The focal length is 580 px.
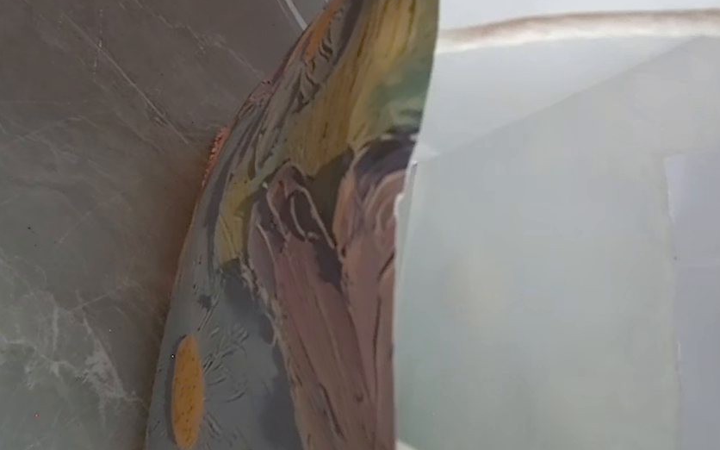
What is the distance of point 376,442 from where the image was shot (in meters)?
0.09

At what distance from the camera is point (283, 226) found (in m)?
0.12

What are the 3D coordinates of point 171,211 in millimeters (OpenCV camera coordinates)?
(-105, -7, 333)

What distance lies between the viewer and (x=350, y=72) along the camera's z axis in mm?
110

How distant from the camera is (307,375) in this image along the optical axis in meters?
0.11

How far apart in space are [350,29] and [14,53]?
0.874 ft

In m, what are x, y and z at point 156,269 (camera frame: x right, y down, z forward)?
(-0.110, 0.022, 0.324)

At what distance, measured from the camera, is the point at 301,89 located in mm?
129

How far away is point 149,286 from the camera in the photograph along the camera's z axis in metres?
0.32

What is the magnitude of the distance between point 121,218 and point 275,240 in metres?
0.22

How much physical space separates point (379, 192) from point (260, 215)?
0.05m

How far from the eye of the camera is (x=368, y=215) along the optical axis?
0.309 feet

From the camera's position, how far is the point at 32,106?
1.013 ft

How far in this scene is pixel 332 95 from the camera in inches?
4.50

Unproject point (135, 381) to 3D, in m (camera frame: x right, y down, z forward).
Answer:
(-0.115, 0.075, 0.310)
